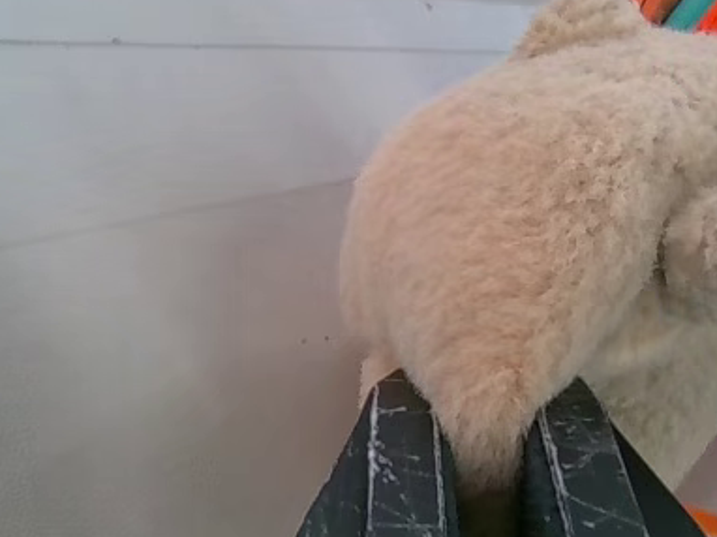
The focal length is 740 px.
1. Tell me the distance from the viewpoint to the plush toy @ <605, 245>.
Close to 77 millimeters.
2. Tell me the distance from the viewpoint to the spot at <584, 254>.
Close to 76 millimeters.
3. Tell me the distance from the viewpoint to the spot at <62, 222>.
Close to 141 millimeters.
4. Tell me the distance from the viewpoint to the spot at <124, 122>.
Close to 164 millimeters.
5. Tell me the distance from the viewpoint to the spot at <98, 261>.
Close to 139 millimeters.
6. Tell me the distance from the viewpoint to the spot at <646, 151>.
Close to 80 millimeters.
